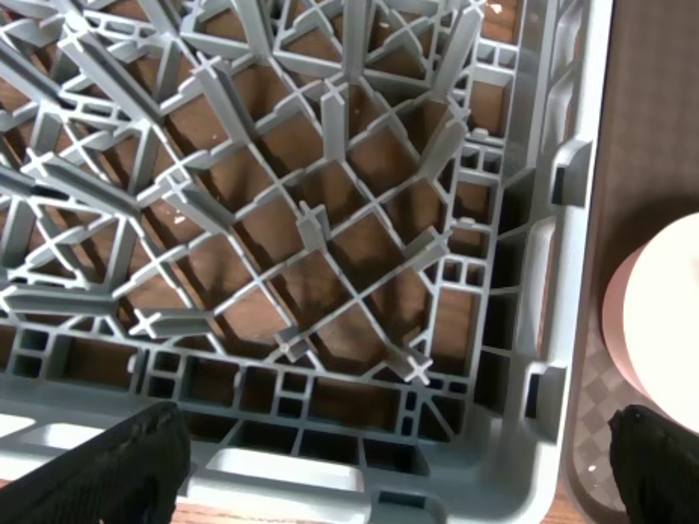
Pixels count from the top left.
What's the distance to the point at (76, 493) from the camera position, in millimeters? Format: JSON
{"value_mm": 70}

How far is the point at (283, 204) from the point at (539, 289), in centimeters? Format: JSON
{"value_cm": 15.2}

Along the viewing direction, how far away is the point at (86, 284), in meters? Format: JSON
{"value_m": 0.268}

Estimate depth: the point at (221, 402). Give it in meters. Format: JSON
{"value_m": 0.271}

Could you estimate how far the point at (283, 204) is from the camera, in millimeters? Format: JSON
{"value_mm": 289}

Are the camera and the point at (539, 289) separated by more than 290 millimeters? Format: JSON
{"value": false}

